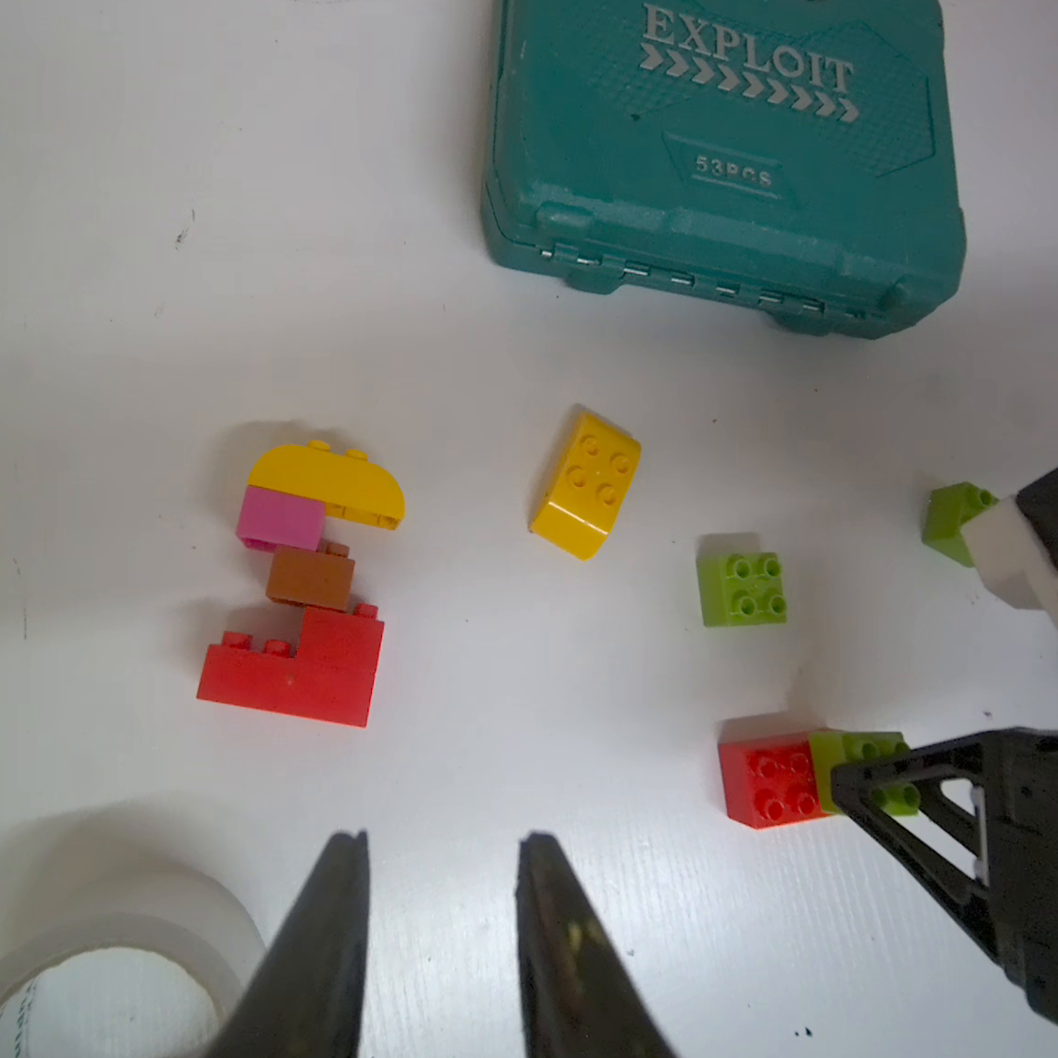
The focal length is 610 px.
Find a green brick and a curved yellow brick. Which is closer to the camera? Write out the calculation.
Green brick: pixel (735, 579), depth ≈ 28.3 cm
Curved yellow brick: pixel (358, 491), depth ≈ 24.8 cm
Depths: 24.8 < 28.3
Closer: curved yellow brick
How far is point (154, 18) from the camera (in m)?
0.301
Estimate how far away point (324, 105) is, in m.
0.310
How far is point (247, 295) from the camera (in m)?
0.285
